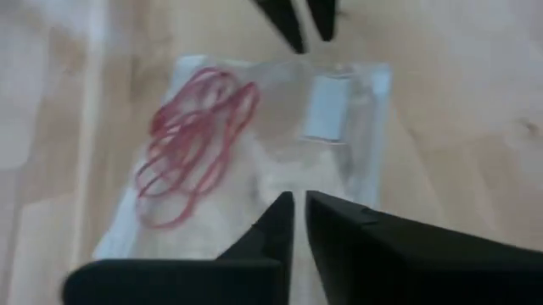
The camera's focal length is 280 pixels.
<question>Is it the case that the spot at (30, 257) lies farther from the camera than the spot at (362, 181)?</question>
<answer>yep</answer>
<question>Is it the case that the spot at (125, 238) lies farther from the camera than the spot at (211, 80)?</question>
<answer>nope</answer>
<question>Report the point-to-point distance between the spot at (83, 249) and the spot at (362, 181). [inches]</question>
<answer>7.1 inches</answer>
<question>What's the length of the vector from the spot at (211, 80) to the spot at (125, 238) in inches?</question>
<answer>4.8 inches</answer>
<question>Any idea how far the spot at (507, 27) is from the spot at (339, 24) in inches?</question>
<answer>4.0 inches</answer>
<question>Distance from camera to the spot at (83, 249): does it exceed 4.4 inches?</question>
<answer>yep</answer>
